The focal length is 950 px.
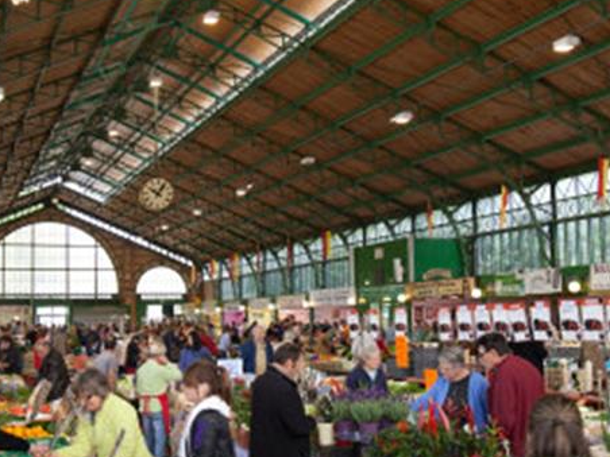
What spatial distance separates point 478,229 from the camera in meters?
24.2

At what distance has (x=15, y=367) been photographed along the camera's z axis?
1411cm

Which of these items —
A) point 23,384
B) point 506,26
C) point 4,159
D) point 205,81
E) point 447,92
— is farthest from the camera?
point 4,159

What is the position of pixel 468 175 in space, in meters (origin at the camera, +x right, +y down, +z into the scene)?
(3.84, -1.24, 22.56)

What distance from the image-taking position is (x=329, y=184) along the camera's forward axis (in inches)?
1034

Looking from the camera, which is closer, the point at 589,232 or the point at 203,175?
the point at 589,232

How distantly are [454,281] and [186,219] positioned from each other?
21.6 metres

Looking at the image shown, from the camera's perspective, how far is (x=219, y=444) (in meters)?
4.49

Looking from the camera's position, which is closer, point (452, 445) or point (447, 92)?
point (452, 445)

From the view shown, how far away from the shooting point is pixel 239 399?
8841mm

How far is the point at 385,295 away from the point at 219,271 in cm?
2543

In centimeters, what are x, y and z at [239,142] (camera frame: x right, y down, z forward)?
(-167, -219, 2393)

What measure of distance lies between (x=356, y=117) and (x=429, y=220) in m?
3.90

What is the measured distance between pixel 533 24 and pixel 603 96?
2887 millimetres

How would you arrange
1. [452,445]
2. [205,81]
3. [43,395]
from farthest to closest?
[205,81] > [43,395] > [452,445]

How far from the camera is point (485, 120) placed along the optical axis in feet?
61.3

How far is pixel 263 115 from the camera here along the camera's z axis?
21787 mm

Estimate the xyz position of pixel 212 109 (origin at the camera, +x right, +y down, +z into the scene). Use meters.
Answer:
(-2.18, -2.80, 22.23)

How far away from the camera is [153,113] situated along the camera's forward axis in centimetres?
2396

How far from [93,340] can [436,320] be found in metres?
7.58

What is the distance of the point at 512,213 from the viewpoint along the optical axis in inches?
895

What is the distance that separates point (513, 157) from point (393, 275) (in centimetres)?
503

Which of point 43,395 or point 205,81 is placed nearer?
point 43,395
